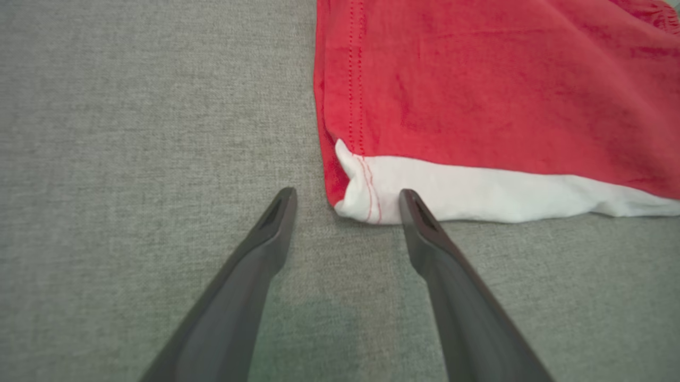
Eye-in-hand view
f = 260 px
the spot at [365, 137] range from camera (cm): 11.3
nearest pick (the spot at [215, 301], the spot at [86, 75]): spot at [215, 301]
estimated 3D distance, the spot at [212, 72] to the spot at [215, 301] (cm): 10.4
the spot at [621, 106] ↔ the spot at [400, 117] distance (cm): 10.9
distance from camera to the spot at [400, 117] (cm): 11.7
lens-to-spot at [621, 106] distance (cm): 11.9
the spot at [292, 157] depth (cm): 11.2
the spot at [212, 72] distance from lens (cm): 12.1
